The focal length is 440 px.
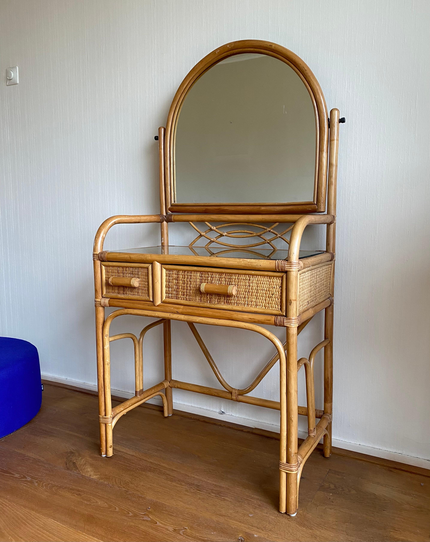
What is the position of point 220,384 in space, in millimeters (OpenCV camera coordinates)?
(25, 495, 1938)

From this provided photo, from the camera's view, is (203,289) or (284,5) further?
(284,5)

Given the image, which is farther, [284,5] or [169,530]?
[284,5]

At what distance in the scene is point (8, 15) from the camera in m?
2.35

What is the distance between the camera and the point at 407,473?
154cm

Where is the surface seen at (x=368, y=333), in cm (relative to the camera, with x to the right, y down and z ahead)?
(56, 23, 163)

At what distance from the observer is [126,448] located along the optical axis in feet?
5.62

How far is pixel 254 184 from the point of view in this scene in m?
1.70

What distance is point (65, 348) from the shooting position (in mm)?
2400

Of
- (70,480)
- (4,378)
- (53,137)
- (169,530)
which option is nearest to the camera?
(169,530)

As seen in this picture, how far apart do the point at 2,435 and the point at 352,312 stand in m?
1.48

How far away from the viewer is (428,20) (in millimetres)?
1418

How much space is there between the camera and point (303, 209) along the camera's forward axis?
1586 millimetres

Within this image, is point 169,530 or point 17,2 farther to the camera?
point 17,2

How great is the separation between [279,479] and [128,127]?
1587mm

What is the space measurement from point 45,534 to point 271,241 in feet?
3.89

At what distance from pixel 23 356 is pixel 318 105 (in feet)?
5.22

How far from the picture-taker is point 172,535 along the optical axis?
48.8 inches

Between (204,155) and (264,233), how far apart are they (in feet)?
1.34

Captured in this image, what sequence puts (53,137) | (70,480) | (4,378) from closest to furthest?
1. (70,480)
2. (4,378)
3. (53,137)

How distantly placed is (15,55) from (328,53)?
1684 mm

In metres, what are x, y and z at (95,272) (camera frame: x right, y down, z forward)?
(-0.42, 0.01, 1.57)

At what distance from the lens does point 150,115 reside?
6.47ft
